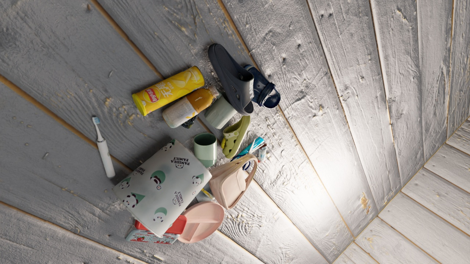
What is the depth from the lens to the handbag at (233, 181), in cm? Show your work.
Edge pixels: (208, 182), (257, 162)
Real span parallel to the image plane ≈ 21.5 cm
Apparent span = √((257 - 208)² + (182 - 162)²) = 53 px
Focal length ≈ 340 px
Distance from the camera = focal length × real span / apparent span = 340 × 21.5 / 53 = 137.9 cm
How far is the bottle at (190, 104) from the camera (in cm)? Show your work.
Edge pixels: (165, 122), (216, 89)
Real span parallel to the image plane ≈ 19.2 cm
Apparent span = √((216 - 165)² + (122 - 89)²) = 61 px
Distance from the camera = focal length × real span / apparent span = 340 × 19.2 / 61 = 107.0 cm
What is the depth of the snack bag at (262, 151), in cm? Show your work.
Edge pixels: (263, 144), (261, 162)
Real span parallel to the image plane ≈ 7.7 cm
Apparent span = √((263 - 261)² + (162 - 144)²) = 18 px
Distance from the camera = focal length × real span / apparent span = 340 × 7.7 / 18 = 145.4 cm
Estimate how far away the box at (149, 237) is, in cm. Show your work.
Edge pixels: (127, 235), (184, 228)
Real span parallel to the image plane ≈ 21.8 cm
Apparent span = √((184 - 127)² + (235 - 228)²) = 57 px
Distance from the camera = focal length × real span / apparent span = 340 × 21.8 / 57 = 130.0 cm
